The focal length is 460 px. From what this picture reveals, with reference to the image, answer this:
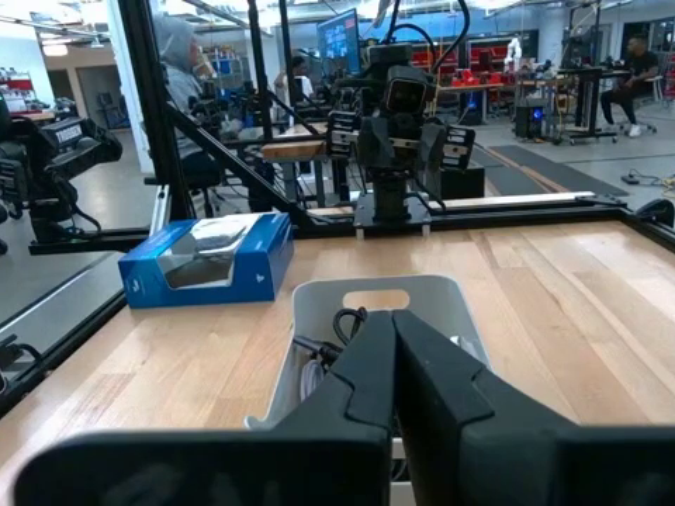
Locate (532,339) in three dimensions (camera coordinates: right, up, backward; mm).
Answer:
(189, -84, -435)

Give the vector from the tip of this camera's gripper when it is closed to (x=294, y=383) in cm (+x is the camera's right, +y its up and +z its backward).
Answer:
(-4.6, -7.6, -22.8)

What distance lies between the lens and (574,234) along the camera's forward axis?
68.0 cm

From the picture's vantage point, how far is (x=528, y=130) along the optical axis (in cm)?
481.5

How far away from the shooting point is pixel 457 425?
0.061 m

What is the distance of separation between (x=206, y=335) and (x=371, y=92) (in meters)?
0.373

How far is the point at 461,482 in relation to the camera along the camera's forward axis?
60mm

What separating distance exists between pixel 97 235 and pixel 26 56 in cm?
458.9

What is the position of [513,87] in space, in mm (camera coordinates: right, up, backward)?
(1869, 1746, -4760)

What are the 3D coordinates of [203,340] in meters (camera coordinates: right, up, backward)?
(-0.142, -0.093, -0.491)

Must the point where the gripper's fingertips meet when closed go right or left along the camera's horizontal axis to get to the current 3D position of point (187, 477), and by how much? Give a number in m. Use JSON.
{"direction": "left", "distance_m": 0.026}

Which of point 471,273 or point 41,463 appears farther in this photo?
point 471,273

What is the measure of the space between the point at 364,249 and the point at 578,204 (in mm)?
392

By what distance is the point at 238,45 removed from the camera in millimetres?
4042

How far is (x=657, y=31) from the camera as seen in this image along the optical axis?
442.3 cm

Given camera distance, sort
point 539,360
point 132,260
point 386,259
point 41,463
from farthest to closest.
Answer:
point 386,259 → point 132,260 → point 539,360 → point 41,463

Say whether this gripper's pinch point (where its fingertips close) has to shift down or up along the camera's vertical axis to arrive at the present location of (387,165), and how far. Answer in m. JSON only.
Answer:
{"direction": "up", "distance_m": 0.124}

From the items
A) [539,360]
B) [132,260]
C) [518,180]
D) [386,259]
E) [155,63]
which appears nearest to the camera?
[539,360]

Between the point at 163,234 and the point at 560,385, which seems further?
the point at 163,234

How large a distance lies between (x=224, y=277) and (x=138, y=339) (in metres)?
0.121

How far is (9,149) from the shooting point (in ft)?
2.770

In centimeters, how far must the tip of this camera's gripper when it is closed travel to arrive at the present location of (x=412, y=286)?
28.8

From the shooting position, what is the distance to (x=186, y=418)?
379mm

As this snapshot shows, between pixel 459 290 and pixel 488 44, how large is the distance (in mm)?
5141

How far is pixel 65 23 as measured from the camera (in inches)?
175.66

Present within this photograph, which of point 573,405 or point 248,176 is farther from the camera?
point 248,176

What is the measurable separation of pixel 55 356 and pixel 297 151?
53.71 inches
